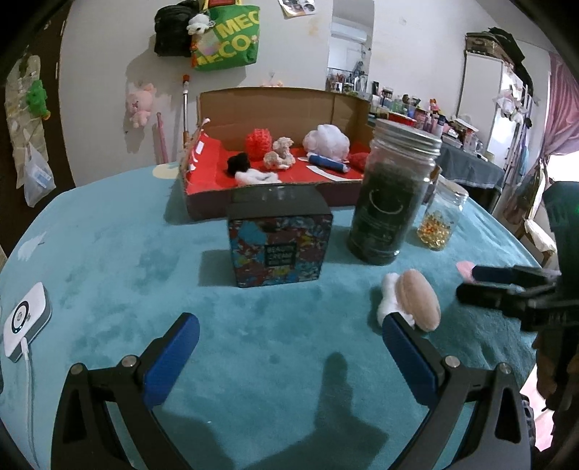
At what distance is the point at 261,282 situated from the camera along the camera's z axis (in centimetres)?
17.1

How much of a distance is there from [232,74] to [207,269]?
4.084 ft

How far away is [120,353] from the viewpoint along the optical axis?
11.1 cm

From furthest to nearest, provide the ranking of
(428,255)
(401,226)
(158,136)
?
(158,136), (428,255), (401,226)

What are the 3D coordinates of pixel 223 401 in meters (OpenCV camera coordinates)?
(-0.039, 0.088, 0.103)

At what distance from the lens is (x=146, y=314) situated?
0.139m

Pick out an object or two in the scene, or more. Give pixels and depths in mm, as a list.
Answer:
- pink puff [464,269]: 202 mm
- teal worktop [108,260]: 174 mm
- tan puff [419,300]: 135 mm

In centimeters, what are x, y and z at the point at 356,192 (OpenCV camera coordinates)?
(8.1, -7.2, 25.5)

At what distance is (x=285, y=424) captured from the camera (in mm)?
96

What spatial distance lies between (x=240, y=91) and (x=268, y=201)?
0.351 m

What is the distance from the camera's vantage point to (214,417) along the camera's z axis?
95mm

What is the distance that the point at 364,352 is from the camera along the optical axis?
13.4 cm

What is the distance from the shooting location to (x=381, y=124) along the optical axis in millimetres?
135

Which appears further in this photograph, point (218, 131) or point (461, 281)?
point (218, 131)

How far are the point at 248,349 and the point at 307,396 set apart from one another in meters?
0.048

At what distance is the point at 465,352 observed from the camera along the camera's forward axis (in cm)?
12.6

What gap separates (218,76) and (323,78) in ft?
2.013

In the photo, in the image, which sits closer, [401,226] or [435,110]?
[401,226]
